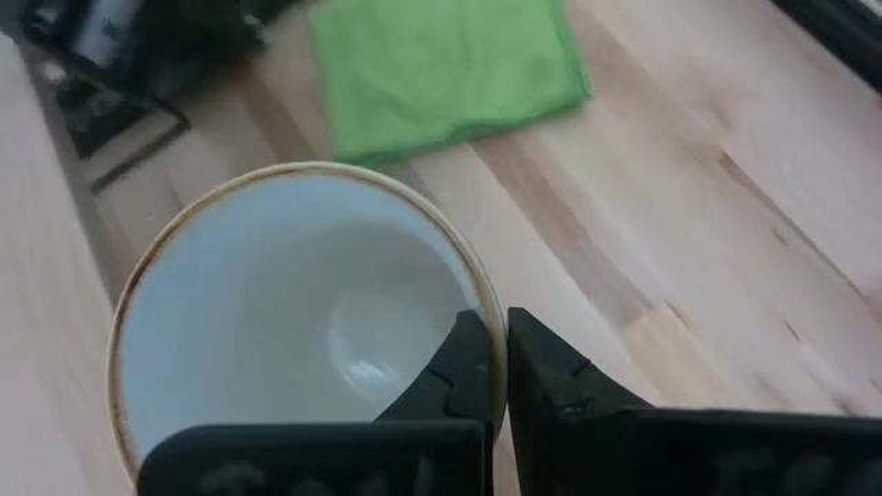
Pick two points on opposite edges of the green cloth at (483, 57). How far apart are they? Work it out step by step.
Physical span ≈ 18.9 cm
Edge pixels: (322, 86), (573, 41)
Span in pixels = √((573 − 322)² + (86 − 41)²) = 255 px
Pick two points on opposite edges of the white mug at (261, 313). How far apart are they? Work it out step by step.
Physical span ≈ 9.0 cm
Edge pixels: (112, 335), (490, 282)
Span in pixels = √((490 − 112)² + (335 − 282)²) = 382 px
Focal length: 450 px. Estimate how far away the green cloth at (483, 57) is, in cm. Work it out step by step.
Distance from the camera = focal length × physical span ÷ span in pixels = 450 × 18.9 ÷ 255 = 33.4 cm
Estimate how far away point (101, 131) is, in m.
0.386
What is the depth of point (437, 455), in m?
0.036
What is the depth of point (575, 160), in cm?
31.4
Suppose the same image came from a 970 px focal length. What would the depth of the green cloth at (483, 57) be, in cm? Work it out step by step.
Distance from the camera = focal length × physical span ÷ span in pixels = 970 × 18.9 ÷ 255 = 71.9 cm
